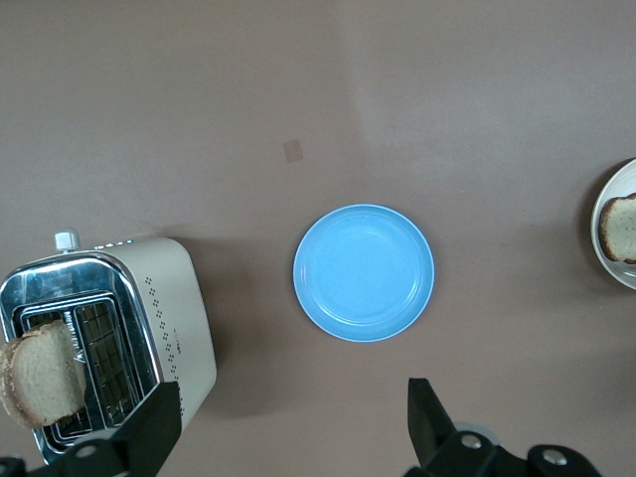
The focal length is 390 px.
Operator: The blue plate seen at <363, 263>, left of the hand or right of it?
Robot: right
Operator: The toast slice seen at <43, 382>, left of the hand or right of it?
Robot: left
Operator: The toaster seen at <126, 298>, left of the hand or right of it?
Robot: left
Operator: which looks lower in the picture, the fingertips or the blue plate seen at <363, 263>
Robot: the fingertips
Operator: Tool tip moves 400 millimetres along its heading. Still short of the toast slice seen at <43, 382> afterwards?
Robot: no
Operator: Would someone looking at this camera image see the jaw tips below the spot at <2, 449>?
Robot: no
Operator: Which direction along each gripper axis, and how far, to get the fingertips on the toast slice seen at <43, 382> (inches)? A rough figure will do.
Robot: left 11 inches; down 4 inches; forward 8 inches
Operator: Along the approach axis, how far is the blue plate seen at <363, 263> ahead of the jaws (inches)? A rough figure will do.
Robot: ~16 inches
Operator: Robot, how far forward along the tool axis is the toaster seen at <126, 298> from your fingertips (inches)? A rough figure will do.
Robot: ~9 inches
